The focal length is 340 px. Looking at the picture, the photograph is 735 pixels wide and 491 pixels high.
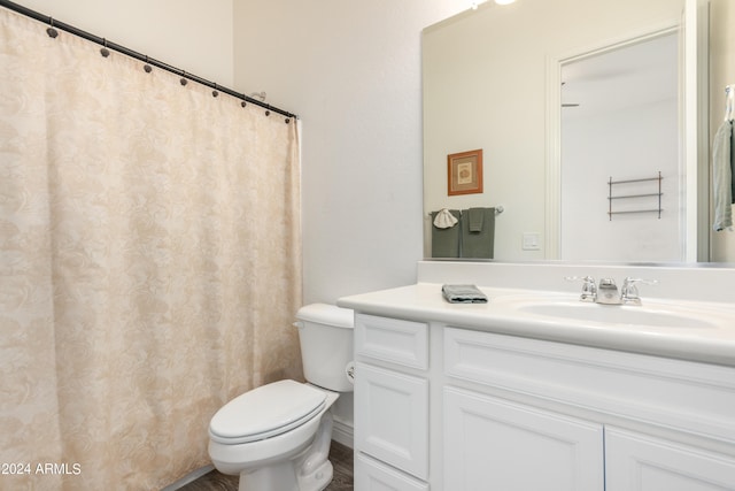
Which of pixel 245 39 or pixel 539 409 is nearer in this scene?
pixel 539 409

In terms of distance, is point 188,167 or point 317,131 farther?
point 317,131

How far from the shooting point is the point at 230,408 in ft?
4.16

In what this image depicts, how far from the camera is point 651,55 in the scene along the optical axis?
1.06m

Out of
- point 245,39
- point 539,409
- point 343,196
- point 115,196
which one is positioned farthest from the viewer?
point 245,39

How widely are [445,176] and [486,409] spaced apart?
0.93 metres

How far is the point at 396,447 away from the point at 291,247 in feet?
3.93

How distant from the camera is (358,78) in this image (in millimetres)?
1668

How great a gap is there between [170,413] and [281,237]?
953mm

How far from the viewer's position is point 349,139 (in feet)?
5.63

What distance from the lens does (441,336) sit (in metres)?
0.92

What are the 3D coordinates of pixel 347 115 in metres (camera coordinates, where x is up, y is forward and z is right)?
(0.67, 1.72, -0.10)

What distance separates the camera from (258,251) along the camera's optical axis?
1760mm

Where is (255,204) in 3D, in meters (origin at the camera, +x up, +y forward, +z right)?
(0.21, 1.74, -0.58)

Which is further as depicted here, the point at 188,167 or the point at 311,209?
the point at 311,209

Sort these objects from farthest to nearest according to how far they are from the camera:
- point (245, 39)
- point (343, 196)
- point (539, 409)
point (245, 39) → point (343, 196) → point (539, 409)

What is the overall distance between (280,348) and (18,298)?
1.09 metres

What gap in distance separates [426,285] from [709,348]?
905mm

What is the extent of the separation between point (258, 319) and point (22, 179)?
1.05m

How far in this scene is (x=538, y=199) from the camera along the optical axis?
1253 millimetres

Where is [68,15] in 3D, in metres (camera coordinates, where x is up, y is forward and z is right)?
(1.06, 1.54, -1.38)

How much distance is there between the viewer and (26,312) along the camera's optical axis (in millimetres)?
1059

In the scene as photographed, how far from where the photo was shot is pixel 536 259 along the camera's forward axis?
1240 mm
